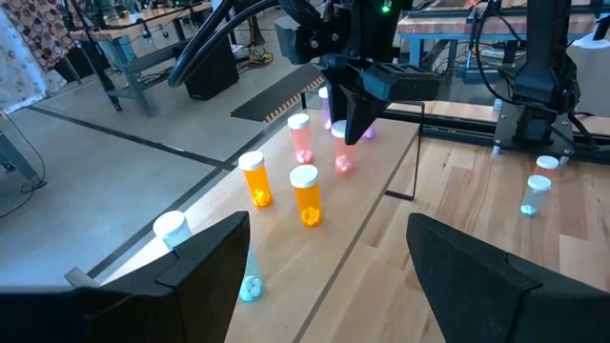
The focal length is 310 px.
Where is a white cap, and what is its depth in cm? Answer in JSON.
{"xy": [303, 174], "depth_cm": 28.5}
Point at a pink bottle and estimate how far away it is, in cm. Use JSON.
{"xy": [344, 151], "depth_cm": 36.9}
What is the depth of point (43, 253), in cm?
175.8
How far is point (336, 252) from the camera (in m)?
0.284
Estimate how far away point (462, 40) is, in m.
1.485
